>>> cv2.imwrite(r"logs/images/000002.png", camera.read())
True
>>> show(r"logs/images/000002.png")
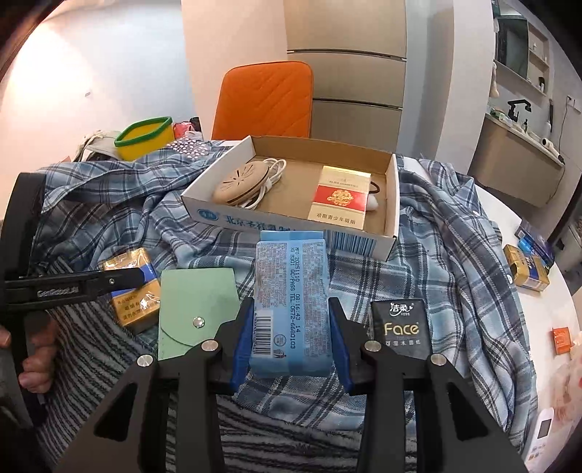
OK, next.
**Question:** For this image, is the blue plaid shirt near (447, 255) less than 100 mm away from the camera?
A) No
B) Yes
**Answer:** A) No

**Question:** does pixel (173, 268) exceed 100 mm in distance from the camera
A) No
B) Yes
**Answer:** B) Yes

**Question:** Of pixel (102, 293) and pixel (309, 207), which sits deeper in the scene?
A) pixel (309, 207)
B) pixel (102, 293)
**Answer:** A) pixel (309, 207)

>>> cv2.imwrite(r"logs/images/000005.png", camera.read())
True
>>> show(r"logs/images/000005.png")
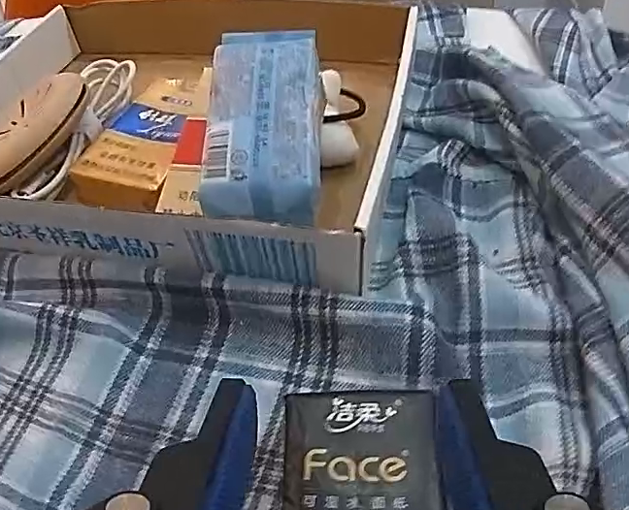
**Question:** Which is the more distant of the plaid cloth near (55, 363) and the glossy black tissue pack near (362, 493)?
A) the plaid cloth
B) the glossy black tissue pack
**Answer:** A) the plaid cloth

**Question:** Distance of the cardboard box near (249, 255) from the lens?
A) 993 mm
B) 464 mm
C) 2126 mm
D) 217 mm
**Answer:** D) 217 mm

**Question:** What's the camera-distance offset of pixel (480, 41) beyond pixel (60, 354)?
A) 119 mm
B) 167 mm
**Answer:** B) 167 mm

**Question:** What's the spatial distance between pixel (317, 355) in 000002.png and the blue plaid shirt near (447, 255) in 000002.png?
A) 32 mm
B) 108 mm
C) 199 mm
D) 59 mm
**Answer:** C) 199 mm

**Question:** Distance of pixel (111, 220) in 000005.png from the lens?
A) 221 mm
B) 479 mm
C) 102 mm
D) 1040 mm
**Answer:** A) 221 mm

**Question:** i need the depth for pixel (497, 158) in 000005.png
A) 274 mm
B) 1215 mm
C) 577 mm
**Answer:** A) 274 mm

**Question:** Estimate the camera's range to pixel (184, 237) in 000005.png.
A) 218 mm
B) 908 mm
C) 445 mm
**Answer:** A) 218 mm

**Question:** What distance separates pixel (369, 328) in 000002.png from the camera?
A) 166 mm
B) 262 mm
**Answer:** A) 166 mm

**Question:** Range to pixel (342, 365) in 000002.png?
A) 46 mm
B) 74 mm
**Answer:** B) 74 mm

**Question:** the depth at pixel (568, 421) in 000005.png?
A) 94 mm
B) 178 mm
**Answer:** B) 178 mm

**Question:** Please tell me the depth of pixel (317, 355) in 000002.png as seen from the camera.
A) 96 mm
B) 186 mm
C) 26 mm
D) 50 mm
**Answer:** A) 96 mm

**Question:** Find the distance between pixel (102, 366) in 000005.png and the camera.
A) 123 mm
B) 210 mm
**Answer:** B) 210 mm

